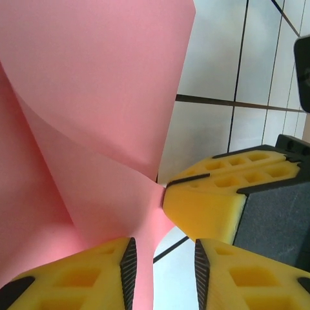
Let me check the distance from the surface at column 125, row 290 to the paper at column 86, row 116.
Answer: ~6.4 cm
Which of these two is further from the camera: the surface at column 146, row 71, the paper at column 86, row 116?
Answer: the surface at column 146, row 71
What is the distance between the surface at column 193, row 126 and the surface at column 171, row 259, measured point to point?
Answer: ~9.3 cm
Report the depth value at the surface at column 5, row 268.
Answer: ~8.7 cm
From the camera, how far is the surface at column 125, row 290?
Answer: ~7.8 cm
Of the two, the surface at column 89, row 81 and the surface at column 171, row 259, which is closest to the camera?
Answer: the surface at column 89, row 81
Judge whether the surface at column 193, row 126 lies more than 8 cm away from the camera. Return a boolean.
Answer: true
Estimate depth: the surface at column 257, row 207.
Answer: ~10.3 cm
